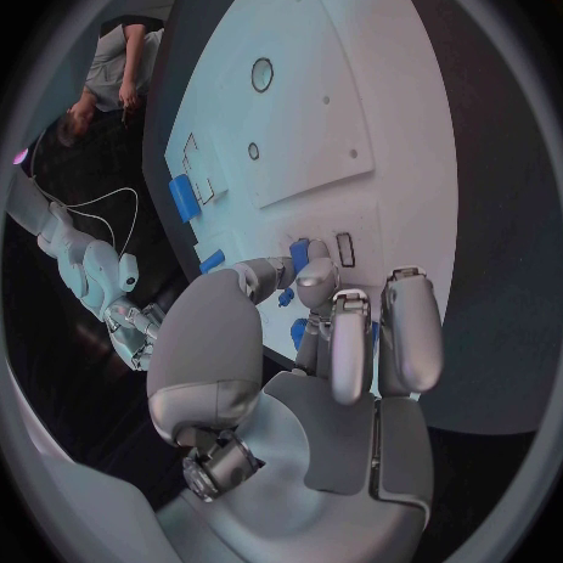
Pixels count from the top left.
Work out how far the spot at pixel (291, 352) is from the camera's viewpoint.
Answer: ~29.1 centimeters.
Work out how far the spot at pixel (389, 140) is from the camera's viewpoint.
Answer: ~7.1 centimeters.
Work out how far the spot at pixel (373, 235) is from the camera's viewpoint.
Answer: ~10.2 centimeters.
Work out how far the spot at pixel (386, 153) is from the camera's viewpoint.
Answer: ~7.6 centimeters.
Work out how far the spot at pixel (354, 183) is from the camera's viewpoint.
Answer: ~9.8 centimeters.
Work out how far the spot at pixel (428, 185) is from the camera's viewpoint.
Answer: ~6.7 centimeters.
